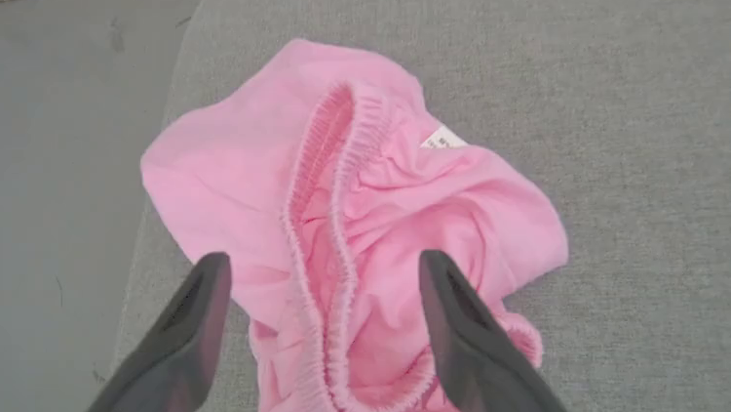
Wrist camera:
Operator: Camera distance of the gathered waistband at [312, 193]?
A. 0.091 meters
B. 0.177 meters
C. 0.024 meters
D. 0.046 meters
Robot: B. 0.177 meters
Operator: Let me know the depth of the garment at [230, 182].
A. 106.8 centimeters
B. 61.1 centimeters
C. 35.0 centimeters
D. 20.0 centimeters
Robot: D. 20.0 centimeters
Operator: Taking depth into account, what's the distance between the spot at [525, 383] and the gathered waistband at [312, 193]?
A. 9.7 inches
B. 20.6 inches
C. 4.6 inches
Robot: C. 4.6 inches
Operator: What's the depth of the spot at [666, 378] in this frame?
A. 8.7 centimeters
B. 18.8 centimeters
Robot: B. 18.8 centimeters
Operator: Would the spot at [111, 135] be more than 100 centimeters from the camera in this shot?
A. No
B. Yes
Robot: A. No
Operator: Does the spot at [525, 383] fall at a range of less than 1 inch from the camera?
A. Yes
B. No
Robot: B. No
